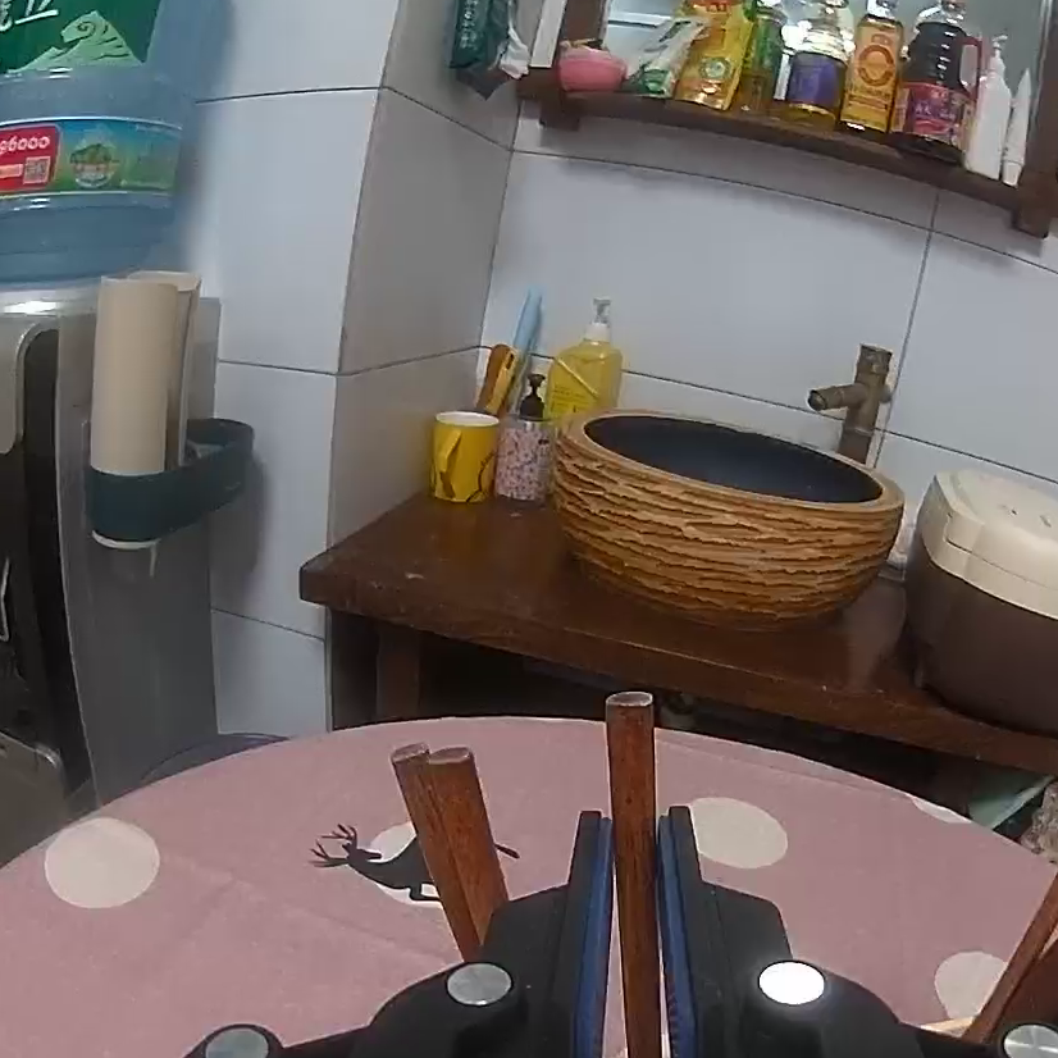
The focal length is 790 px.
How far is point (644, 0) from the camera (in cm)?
84.6
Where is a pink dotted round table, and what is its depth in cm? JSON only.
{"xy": [123, 992], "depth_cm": 28.0}
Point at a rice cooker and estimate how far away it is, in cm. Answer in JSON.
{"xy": [1020, 594], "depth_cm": 61.1}
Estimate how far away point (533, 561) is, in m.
0.844
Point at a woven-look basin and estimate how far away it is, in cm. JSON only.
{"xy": [725, 511], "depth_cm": 68.2}
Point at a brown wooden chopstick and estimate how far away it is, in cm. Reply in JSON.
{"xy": [632, 787], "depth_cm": 11.8}
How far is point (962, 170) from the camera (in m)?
0.804
